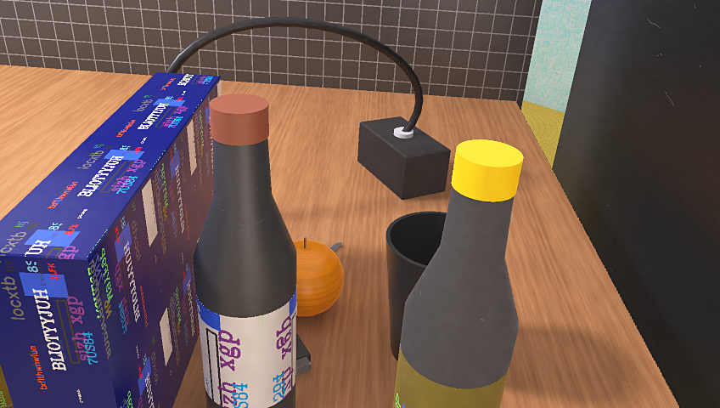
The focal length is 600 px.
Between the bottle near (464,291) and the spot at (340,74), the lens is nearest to the bottle near (464,291).
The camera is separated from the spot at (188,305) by 452 millimeters.
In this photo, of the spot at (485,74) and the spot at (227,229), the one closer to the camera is the spot at (227,229).
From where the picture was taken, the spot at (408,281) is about 421 millimeters away.
